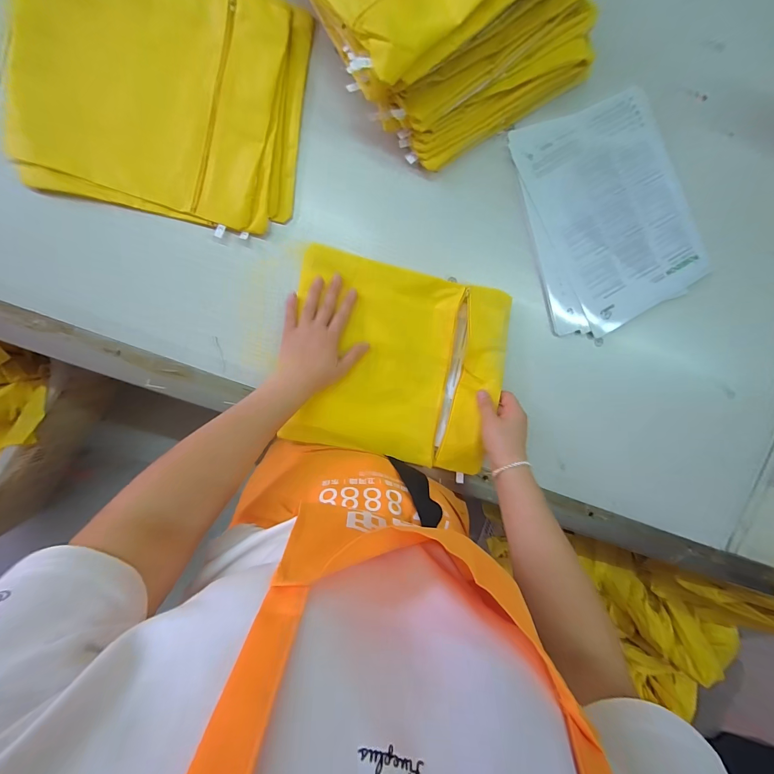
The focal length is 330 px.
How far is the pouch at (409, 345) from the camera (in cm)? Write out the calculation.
Opposite edges: (297, 294), (507, 335)
True span: about 29.7 cm
Span in pixels = sqrt((507 - 297)^2 + (335 - 294)^2) = 214 px
Distance from the camera = focal length * true span / span in pixels = 330 * 29.7 / 214 = 45.8 cm
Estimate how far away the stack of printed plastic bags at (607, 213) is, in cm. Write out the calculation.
Opposite edges: (567, 114), (637, 317)
True span: about 30.5 cm
Span in pixels = sqrt((637 - 567)^2 + (317 - 114)^2) = 215 px
Distance from the camera = focal length * true span / span in pixels = 330 * 30.5 / 215 = 46.8 cm
